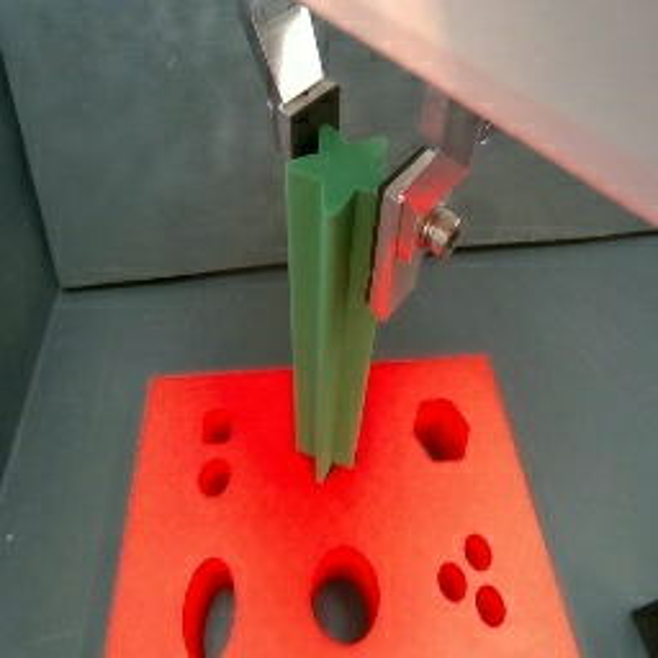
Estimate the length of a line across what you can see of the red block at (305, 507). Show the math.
Real size ≈ 22.8 cm
Edge pixels: (129, 507), (533, 507)
Size in pixels = 533 - 129 = 404 px
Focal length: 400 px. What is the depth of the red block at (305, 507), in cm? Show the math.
Depth = focal length × real size / size in pixels = 400 × 22.8 / 404 = 22.6 cm
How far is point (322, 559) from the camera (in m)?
0.215
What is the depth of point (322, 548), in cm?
21.6
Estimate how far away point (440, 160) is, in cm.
11.5
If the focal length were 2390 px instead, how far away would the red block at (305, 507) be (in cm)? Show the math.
Depth = focal length × real size / size in pixels = 2390 × 22.8 / 404 = 134.9 cm
